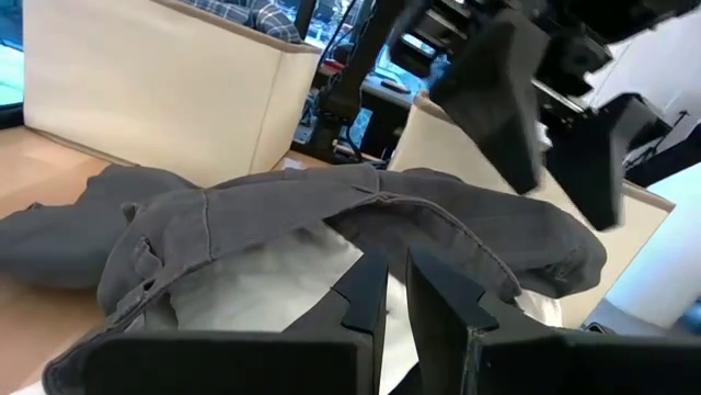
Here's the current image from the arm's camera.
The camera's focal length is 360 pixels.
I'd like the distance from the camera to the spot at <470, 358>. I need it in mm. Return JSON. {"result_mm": 56}
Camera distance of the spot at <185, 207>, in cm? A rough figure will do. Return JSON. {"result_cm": 19}
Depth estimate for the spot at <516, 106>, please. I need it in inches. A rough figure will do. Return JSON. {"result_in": 7}
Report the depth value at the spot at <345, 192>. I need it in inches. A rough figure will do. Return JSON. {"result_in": 8}
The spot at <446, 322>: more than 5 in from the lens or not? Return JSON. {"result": false}
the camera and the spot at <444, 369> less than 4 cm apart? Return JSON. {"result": false}
